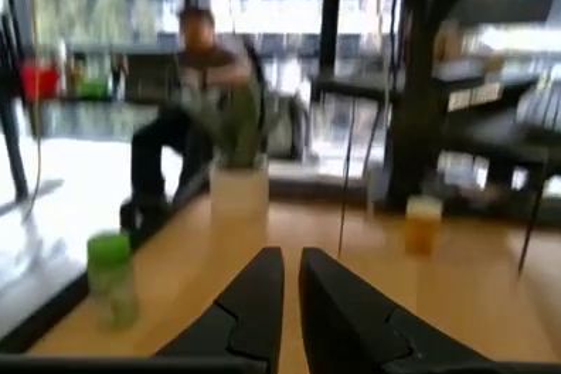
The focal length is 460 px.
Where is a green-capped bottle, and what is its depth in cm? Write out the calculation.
Position in the image: (109, 265)
Edge pixels: (105, 234), (118, 327)
Span in the image = √((118 - 105)² + (327 - 234)²) = 94 px
True span ≈ 10.2 cm
Distance = focal length · true span / span in the image = 460 · 10.2 / 94 = 49.9 cm
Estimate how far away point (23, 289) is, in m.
2.07
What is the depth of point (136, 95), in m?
2.18
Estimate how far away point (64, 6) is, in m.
3.21
